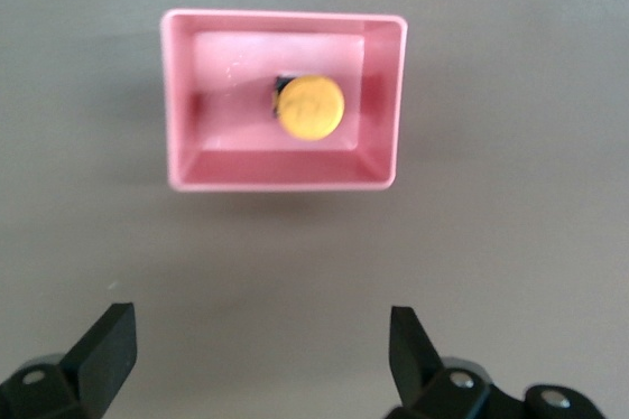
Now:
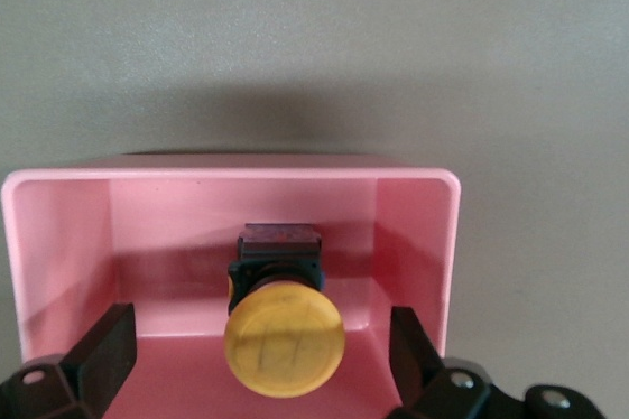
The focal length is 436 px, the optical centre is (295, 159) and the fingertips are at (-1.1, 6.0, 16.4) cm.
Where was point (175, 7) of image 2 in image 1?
out of view
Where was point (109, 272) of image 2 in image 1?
[194, 102]
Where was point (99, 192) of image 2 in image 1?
[191, 46]
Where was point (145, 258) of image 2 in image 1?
[215, 96]
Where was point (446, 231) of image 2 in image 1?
[399, 57]
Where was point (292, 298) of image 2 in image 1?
[315, 81]
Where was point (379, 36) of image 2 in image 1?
out of view
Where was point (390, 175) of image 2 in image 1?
[369, 18]
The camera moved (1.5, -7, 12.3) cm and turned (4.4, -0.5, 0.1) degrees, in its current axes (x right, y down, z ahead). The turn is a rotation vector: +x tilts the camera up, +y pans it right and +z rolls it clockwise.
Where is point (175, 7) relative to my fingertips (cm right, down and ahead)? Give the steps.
In image 1: out of view, so can't triangulate
Depth ~ 19.4 cm
Right of the camera = (x - centre x) * depth / focal length = (175 - 295) * 19.4 / 436 = -5.3 cm
Down from the camera = (y - centre y) * depth / focal length = (7 - 159) * 19.4 / 436 = -6.8 cm
Offset = (right, down, depth) - fingertips = (-5.3, -6.8, 19.4) - (-1.1, 6.0, 16.4) = (-4.2, -12.8, 3.0) cm
Between the fingers? no
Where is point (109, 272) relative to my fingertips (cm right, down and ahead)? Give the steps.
In image 1: (194, 102)
Lens distortion: small
With the camera's turn undone = (194, 102) rotated by (-4.4, 0.5, -0.1) degrees = (199, 136)
Disparity in y = 136 - 272 = -136 px
Pixels from centre = 136 - 159 = -23 px
Depth = (focal length * move down - pixels from centre * move ahead) / disparity = (436 * (-7) - (-23) * 12.3) / (-136) = (-3052 - (-282.9)) / (-136) = -2769.1 / (-136) = 20.4 cm
Right of the camera = (x - centre x) * depth / focal length = (109 - 295) * 20.4 / 436 = -8.7 cm
Down from the camera = (y - centre y) * depth / focal length = (272 - 159) * 20.4 / 436 = 5.3 cm
Offset = (right, down, depth) - fingertips = (-8.7, 5.3, 20.4) - (-1.1, 6.0, 16.4) = (-7.6, -0.7, 4.0) cm
Between the fingers? no
